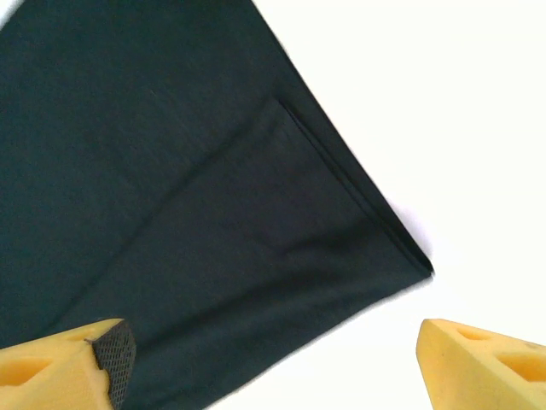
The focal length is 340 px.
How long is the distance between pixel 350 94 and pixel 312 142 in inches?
1.48

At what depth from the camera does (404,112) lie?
0.206m

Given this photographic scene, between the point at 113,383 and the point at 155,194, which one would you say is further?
the point at 155,194

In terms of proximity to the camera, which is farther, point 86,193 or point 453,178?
point 86,193

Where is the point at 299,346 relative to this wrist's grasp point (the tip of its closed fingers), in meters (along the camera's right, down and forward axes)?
(0.019, 0.066, 0.153)

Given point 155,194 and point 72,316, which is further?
point 72,316

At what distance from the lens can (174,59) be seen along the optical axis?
0.767 ft

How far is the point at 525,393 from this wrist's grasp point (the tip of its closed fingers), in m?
0.056

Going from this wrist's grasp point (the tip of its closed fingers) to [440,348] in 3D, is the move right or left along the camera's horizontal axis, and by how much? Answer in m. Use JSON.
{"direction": "right", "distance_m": 0.040}

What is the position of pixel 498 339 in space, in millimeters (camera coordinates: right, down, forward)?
(51, 30, 76)

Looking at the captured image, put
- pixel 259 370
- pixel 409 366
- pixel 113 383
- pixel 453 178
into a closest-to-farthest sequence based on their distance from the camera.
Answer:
1. pixel 113 383
2. pixel 453 178
3. pixel 409 366
4. pixel 259 370

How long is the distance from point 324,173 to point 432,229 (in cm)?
7.7

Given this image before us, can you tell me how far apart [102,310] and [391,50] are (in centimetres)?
28.9

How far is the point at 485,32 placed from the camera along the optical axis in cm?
19.0

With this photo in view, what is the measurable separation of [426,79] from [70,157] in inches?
10.33

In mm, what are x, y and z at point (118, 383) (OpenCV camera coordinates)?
(-40, 46, 87)

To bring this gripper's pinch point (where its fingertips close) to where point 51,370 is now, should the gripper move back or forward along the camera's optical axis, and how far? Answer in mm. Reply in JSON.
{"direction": "back", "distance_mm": 28}

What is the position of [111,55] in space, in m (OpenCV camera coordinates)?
(-0.117, -0.111, 0.241)

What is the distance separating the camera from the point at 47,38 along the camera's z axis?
24.9cm

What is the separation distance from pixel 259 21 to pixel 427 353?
0.692 feet

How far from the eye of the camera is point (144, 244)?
10.28 inches

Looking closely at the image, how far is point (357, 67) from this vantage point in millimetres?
208

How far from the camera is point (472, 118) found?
0.198 metres

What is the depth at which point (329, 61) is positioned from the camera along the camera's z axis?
212mm

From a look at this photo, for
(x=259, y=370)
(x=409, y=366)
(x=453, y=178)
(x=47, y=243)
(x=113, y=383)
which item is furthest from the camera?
(x=47, y=243)

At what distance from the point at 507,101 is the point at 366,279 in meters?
0.136

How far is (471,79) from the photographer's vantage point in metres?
0.195
